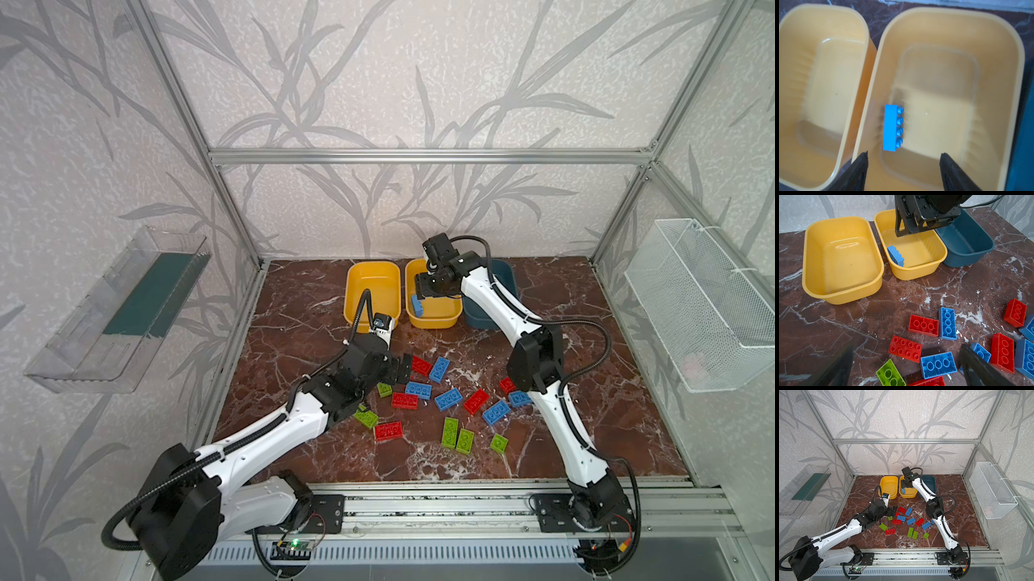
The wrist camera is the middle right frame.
Question: how far ahead along the gripper direction is the red brick seen at (905,348)
Answer in mm. Return JSON.
Answer: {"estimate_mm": 82}

Question: How deep is the blue brick seen at (938,365) relative to the fingertips, in the gripper's pointing direction? Answer in mm. Return JSON.
Answer: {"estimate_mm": 63}

Question: Need to know: does aligning with the blue brick seen at (938,365) require a leftward move of the jaws? Return JSON.
Answer: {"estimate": false}

Question: am I lined up on the red brick seen at (905,348) to within 50 mm
Return JSON.
Answer: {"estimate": false}

